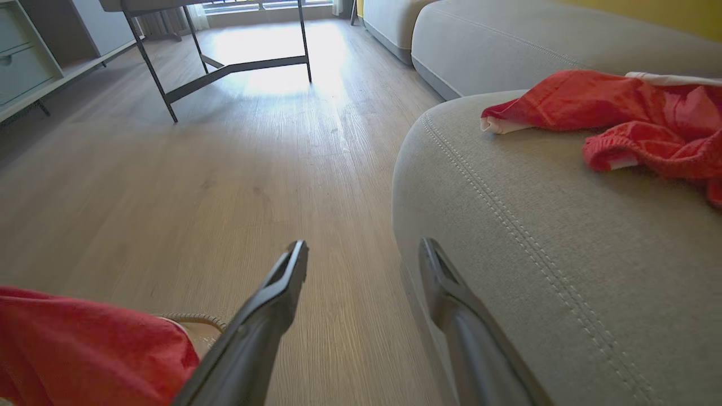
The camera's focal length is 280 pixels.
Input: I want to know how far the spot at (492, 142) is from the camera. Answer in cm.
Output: around 29.3 centimetres
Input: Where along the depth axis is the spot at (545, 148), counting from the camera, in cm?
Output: around 26.3 centimetres
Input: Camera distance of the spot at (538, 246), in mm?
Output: around 210 millimetres
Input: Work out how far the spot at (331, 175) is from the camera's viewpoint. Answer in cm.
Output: around 88.2 centimetres
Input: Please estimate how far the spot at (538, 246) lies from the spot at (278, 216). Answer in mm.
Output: around 644 millimetres
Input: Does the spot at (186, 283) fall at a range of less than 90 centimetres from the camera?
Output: yes
